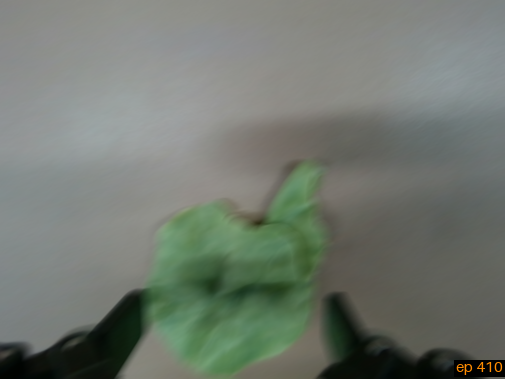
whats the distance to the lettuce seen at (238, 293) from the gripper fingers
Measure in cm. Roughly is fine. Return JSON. {"estimate_cm": 3}
